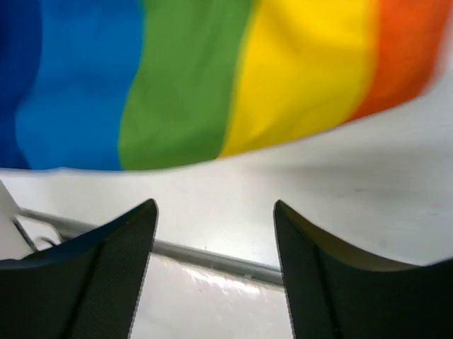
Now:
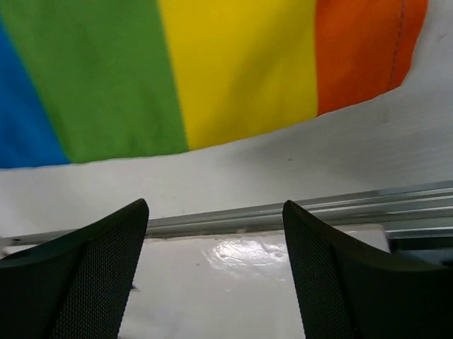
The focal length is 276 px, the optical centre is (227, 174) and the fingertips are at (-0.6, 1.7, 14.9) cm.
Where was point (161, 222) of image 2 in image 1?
[182, 247]
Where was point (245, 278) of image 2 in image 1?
[238, 313]
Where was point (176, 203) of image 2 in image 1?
[202, 240]
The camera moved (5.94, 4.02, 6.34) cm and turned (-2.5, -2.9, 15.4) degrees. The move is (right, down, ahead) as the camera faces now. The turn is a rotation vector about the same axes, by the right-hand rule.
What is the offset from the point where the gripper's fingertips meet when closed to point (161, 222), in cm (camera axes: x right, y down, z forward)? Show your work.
Match in image 1: (182, 247)
Lens distortion: small
Corrected for the turn = (182, 247) rotated by (2.5, 2.9, -15.4) degrees = (215, 241)
Disparity in x = 215 - 161 = 54 px
Pixels from centre = 215 - 227 = -12 px
Depth = (focal length * move right - pixels from centre * move ahead) / disparity = (276 * 5.94 - (-12) * 6.34) / 54 = (1639.44 - (-76.08)) / 54 = 1715.52 / 54 = 31.8 cm
Right of the camera = (x - centre x) * depth / focal length = (161 - 227) * 31.8 / 276 = -7.6 cm
Down from the camera = (y - centre y) * depth / focal length = (222 - 174) * 31.8 / 276 = 5.5 cm
From the fingertips = (right, down, depth) - fingertips = (-7.6, 5.5, 31.8) - (-0.6, 1.7, 14.9) = (-7.0, 3.8, 16.9) cm
Between the fingers? no
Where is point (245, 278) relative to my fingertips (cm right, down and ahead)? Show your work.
Match in image 1: (238, 313)
Lens distortion: small
Corrected for the turn = (238, 313) rotated by (2.5, 2.9, -15.4) degrees = (286, 290)
Disparity in x = 286 - 245 = 41 px
Pixels from centre = 286 - 227 = 59 px
Depth = (focal length * move right - pixels from centre * move ahead) / disparity = (276 * 5.94 - 59 * 6.34) / 41 = (1639.44 - 374.06) / 41 = 1265.38 / 41 = 30.9 cm
Right of the camera = (x - centre x) * depth / focal length = (245 - 227) * 30.9 / 276 = 2.0 cm
Down from the camera = (y - centre y) * depth / focal length = (278 - 174) * 30.9 / 276 = 11.6 cm
From the fingertips = (right, down, depth) - fingertips = (2.0, 11.6, 30.9) - (-0.6, 1.7, 14.9) = (2.6, 9.9, 16.0) cm
Between the fingers? no
